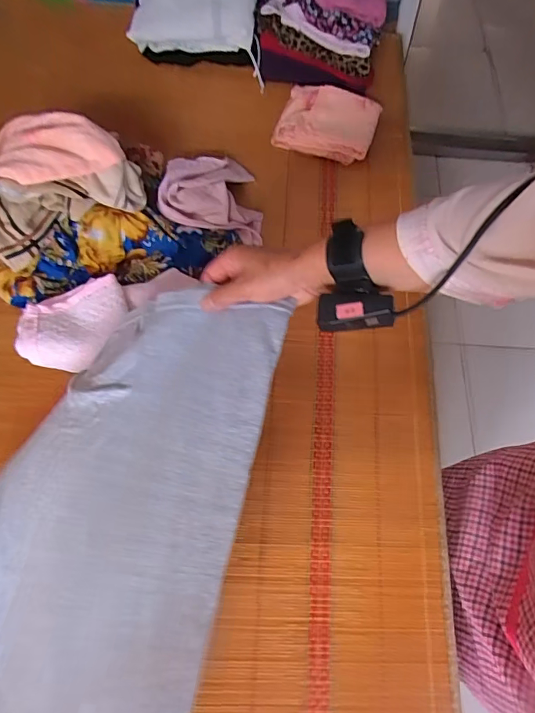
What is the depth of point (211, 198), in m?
0.77
